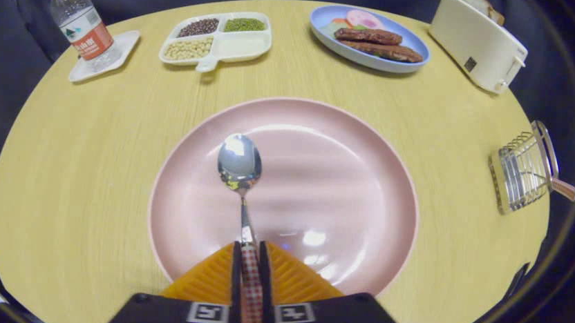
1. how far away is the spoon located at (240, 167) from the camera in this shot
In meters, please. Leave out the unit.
0.165
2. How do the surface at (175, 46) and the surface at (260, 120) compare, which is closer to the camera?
surface at (260, 120)
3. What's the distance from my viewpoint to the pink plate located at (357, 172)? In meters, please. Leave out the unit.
0.187
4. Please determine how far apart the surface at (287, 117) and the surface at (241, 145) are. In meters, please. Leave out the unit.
0.056
